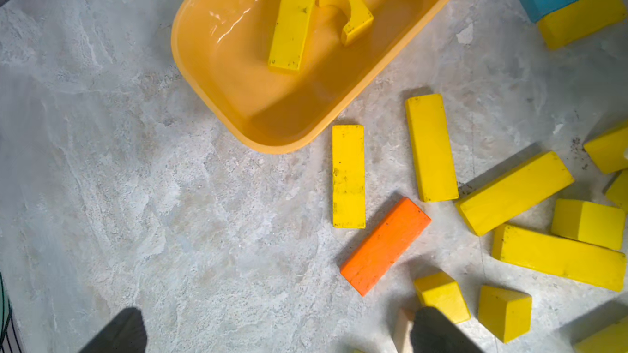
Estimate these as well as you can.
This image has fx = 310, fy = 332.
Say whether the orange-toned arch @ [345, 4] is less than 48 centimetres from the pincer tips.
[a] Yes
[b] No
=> [a] Yes
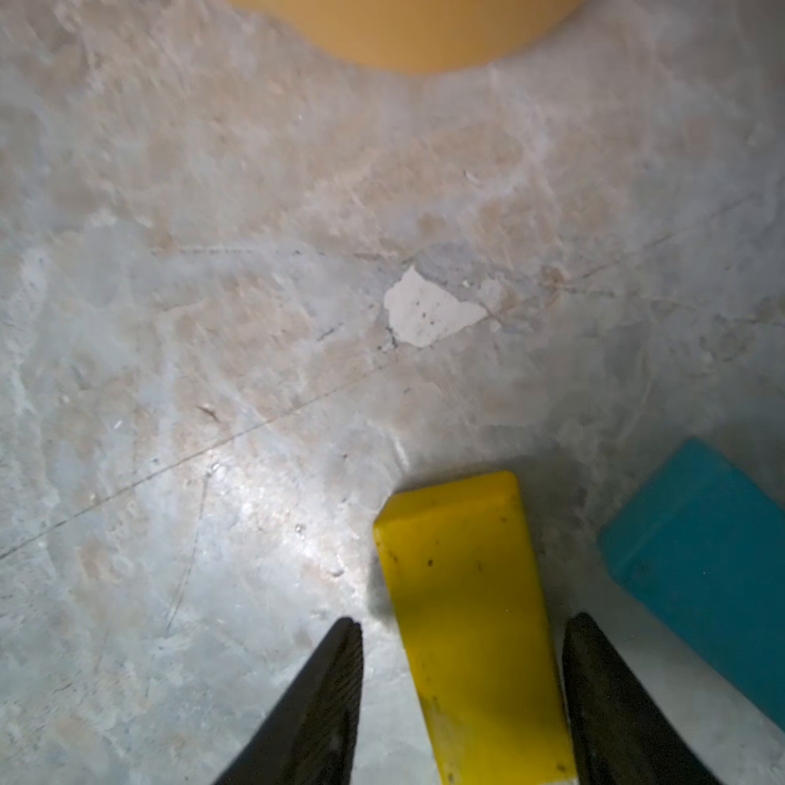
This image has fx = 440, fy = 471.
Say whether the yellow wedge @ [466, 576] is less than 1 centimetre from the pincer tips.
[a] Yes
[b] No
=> [b] No
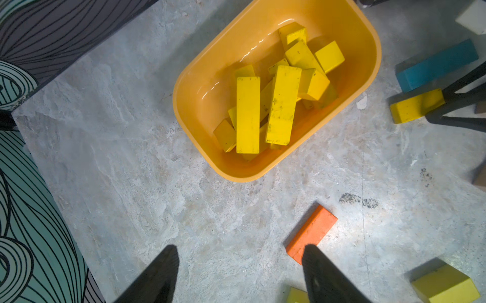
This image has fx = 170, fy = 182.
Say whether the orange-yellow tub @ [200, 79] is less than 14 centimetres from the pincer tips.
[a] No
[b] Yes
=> [a] No
